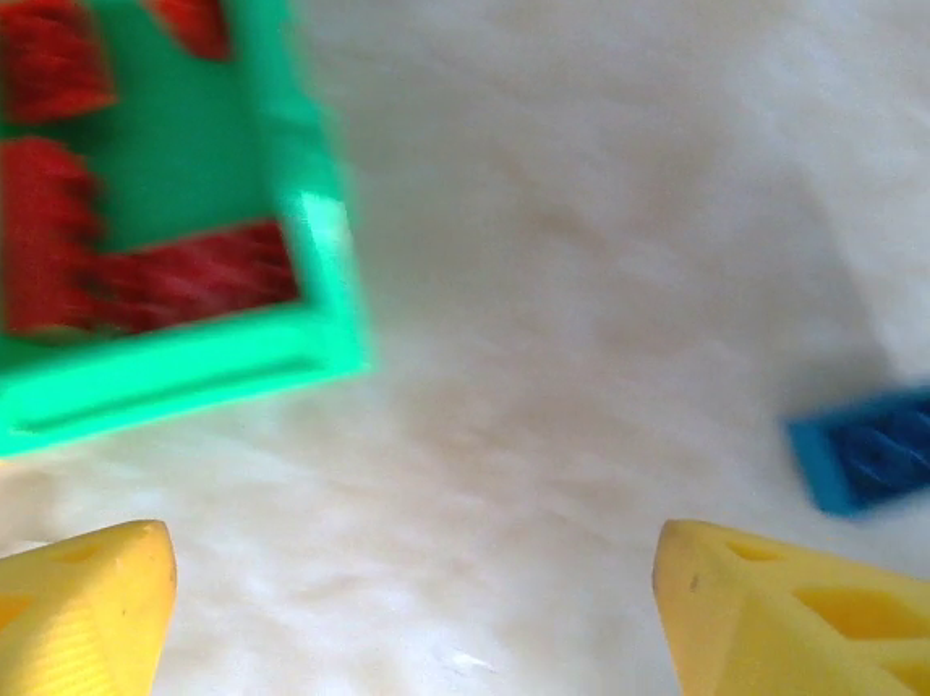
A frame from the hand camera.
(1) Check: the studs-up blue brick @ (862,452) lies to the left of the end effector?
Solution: no
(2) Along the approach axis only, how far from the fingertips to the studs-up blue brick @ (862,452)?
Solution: 8.9 cm
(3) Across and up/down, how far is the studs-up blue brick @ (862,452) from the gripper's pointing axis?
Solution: right by 14.0 cm, down by 5.2 cm
